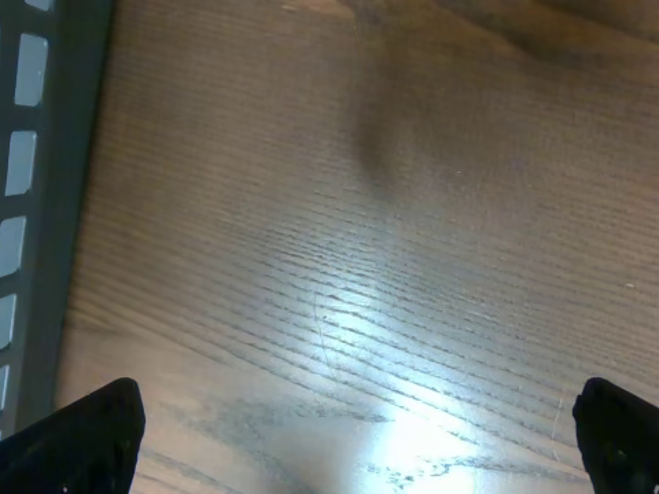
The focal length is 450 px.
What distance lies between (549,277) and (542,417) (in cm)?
7.0

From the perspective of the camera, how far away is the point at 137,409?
99 millimetres

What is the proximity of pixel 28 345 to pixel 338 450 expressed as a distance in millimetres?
164

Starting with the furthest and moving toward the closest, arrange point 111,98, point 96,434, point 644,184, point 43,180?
point 111,98 → point 43,180 → point 644,184 → point 96,434

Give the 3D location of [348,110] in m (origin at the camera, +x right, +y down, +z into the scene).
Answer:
(0.009, -0.062, 0.202)

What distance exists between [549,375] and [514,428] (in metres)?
0.033

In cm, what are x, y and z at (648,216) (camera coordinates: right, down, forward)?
(13.6, -1.3, 18.1)

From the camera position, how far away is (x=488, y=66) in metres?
0.185

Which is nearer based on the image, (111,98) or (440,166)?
(440,166)

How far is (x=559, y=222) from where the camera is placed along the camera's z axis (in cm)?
19.0

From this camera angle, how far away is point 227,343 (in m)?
0.238

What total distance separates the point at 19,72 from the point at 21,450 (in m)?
0.161

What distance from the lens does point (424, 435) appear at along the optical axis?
0.730ft

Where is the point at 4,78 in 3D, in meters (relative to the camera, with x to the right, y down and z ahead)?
(-0.119, -0.062, 0.169)

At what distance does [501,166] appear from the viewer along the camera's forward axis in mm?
191

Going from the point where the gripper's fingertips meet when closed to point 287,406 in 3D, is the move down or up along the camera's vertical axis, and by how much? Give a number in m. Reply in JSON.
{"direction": "down", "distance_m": 0.051}

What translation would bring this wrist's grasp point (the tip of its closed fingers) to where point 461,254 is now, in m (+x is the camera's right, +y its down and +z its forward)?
(0.056, -0.030, 0.107)

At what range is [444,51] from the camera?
0.188 m

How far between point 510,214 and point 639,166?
0.182 feet

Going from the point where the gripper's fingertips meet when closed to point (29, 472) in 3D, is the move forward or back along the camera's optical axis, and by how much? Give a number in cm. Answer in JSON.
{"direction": "back", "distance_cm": 2.5}

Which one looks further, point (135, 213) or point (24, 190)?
point (135, 213)

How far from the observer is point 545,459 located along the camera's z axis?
211 millimetres

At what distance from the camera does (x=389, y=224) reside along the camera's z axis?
207 millimetres

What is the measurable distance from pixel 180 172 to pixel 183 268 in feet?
0.161

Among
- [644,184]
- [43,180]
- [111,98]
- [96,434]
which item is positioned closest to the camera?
[96,434]

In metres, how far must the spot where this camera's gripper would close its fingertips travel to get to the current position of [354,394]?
0.138

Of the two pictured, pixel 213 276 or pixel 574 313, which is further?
pixel 213 276
